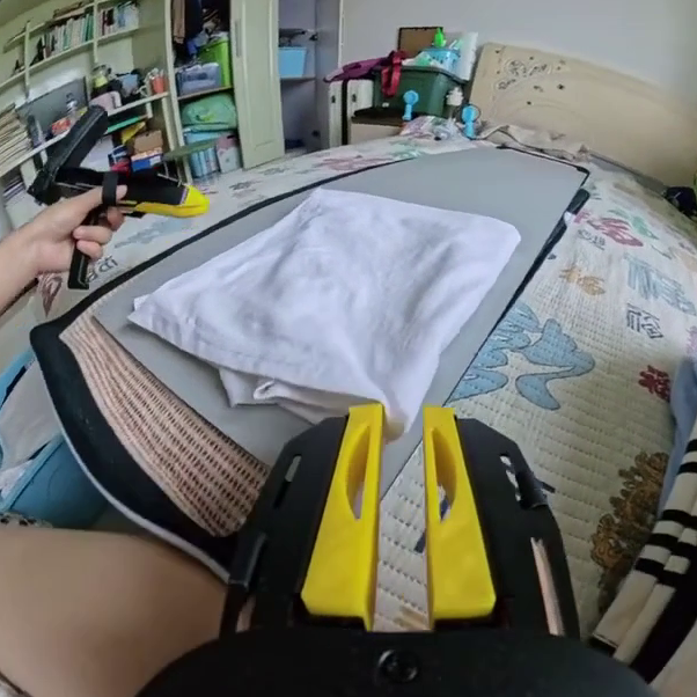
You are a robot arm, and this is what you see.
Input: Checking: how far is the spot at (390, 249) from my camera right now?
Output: Approximately 389 millimeters.
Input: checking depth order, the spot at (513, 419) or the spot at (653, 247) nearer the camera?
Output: The closer one is the spot at (513, 419).
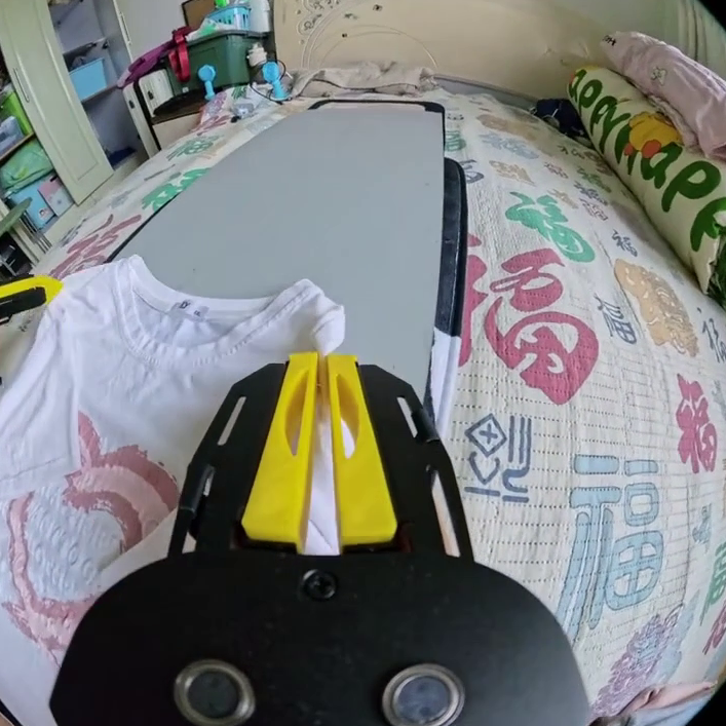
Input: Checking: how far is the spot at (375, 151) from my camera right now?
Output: Approximately 467 millimeters.
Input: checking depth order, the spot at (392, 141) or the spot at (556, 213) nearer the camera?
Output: The closer one is the spot at (556, 213).
